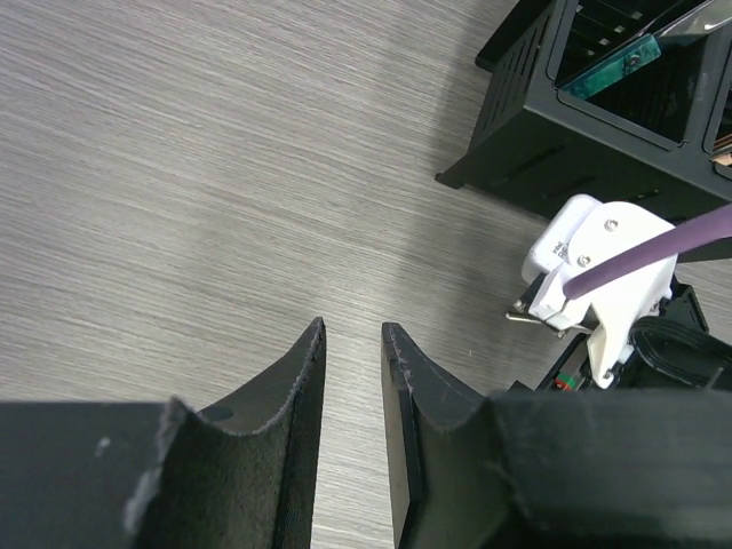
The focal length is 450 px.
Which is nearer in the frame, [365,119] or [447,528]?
[447,528]

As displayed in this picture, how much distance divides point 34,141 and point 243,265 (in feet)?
0.509

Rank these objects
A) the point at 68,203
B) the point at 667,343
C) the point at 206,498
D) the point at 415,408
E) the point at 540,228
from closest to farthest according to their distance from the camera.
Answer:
the point at 206,498 → the point at 415,408 → the point at 667,343 → the point at 68,203 → the point at 540,228

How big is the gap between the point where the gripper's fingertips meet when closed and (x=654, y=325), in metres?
0.145

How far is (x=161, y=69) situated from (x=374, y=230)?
18.3 cm

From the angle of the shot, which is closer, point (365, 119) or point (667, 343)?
point (667, 343)

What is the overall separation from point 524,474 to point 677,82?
0.935 feet

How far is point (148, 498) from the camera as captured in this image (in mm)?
30

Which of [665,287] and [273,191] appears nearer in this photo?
[665,287]

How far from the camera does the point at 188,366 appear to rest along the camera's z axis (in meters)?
0.297

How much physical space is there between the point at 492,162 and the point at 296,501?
9.70 inches

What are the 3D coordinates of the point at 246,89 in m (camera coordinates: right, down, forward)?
(-0.085, -0.132, 0.314)

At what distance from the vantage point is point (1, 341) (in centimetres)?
27.8

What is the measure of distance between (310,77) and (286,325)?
0.586 ft

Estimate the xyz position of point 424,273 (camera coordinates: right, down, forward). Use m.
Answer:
(0.042, -0.002, 0.330)

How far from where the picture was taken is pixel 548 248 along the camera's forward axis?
7.12 inches

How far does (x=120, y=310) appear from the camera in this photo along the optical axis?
11.48 inches

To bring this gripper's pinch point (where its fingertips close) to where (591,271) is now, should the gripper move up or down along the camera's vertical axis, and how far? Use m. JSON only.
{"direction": "up", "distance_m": 0.020}

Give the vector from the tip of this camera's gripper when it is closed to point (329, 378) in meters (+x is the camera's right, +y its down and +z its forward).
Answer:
(-0.022, 0.052, 0.164)

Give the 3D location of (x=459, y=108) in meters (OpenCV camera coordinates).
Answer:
(0.070, -0.129, 0.342)

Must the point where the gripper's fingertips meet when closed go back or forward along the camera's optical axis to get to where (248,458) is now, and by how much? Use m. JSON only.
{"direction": "back", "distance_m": 0.103}

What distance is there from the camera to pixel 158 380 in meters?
0.293

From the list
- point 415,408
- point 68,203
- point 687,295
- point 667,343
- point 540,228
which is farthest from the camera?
point 540,228

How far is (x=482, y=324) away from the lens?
1.100ft

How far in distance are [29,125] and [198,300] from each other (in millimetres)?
156

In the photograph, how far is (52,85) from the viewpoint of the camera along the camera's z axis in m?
0.292

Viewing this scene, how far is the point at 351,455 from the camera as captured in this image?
12.30 inches
